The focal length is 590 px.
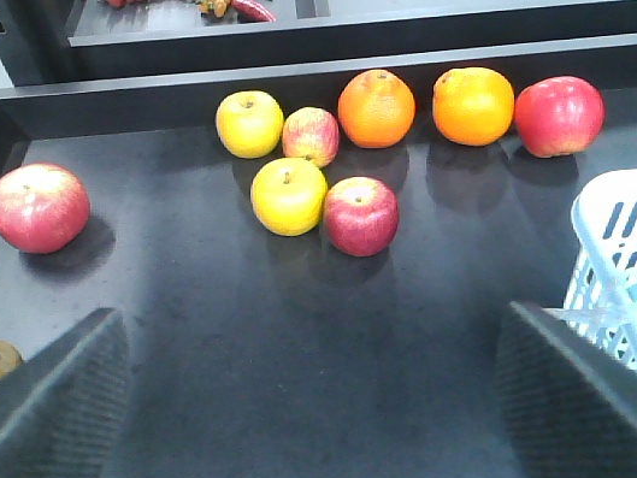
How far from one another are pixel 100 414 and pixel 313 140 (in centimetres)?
57.7

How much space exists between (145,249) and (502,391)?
55.9 cm

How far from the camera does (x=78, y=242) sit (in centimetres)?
64.4

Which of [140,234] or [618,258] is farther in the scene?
[140,234]

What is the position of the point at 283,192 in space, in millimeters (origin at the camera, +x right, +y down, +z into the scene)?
(-35, -48, 599)

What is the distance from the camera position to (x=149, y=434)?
0.507 metres

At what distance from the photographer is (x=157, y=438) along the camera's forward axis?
1.653ft

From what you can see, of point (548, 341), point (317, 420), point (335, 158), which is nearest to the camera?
point (548, 341)

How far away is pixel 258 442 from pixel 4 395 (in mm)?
437

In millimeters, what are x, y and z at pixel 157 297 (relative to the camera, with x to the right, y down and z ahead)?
(-159, 58, 594)

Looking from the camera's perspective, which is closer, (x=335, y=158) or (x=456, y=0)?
(x=335, y=158)

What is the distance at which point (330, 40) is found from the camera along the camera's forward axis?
31.48 inches

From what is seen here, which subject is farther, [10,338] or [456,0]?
[456,0]

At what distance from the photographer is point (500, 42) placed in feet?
2.710

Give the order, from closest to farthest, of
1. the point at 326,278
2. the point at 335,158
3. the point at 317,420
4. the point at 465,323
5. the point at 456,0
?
the point at 317,420 → the point at 465,323 → the point at 326,278 → the point at 335,158 → the point at 456,0

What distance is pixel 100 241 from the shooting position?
2.113ft

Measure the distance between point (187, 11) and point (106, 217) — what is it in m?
0.451

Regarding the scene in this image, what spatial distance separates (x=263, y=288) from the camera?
59.7 centimetres

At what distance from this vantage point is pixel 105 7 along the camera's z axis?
96.8cm

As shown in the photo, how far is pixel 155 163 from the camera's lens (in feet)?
2.372

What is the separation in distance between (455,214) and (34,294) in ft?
1.452

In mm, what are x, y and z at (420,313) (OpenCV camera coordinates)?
(96, 70, 570)

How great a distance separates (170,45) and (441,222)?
43.4 centimetres
